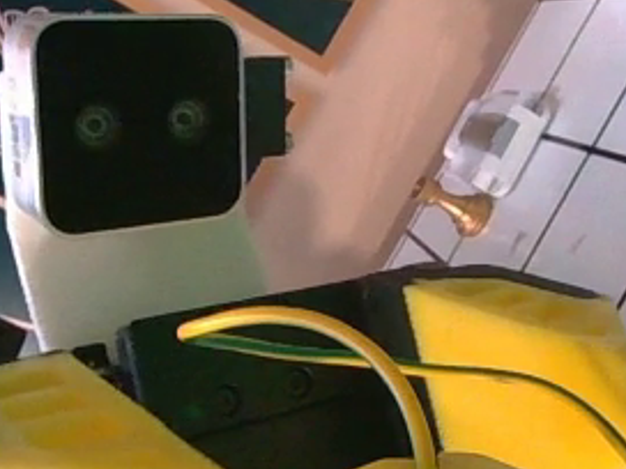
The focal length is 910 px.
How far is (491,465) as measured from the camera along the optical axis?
87 millimetres

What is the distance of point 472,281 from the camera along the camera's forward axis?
184mm

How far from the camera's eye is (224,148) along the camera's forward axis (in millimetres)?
189

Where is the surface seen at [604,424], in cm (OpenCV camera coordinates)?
(4.5, 2.9, 13.8)

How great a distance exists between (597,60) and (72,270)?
40.7cm

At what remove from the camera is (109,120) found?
176 mm

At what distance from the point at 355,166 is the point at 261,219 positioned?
88 millimetres

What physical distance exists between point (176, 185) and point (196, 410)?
44 millimetres

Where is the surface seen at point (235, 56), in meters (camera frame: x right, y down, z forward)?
(-0.015, -0.037, 0.187)

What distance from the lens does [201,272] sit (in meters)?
0.195

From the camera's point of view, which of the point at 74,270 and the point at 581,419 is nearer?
the point at 581,419

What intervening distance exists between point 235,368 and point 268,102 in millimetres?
57

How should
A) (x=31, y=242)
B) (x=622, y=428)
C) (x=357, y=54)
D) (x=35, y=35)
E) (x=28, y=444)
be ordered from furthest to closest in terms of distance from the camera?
(x=357, y=54) > (x=31, y=242) > (x=35, y=35) > (x=622, y=428) > (x=28, y=444)

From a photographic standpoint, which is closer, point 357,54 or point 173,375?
point 173,375

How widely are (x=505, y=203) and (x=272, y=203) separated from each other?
252mm

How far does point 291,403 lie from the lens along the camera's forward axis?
0.187 meters

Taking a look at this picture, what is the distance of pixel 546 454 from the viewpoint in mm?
152

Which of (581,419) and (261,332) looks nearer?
(581,419)

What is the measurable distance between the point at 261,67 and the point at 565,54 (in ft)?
1.362

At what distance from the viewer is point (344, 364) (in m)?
0.192

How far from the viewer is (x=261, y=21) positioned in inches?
28.13

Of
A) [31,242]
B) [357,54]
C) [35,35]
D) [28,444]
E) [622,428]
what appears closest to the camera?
[28,444]

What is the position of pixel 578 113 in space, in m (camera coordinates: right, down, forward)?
(0.153, -0.069, 0.507)
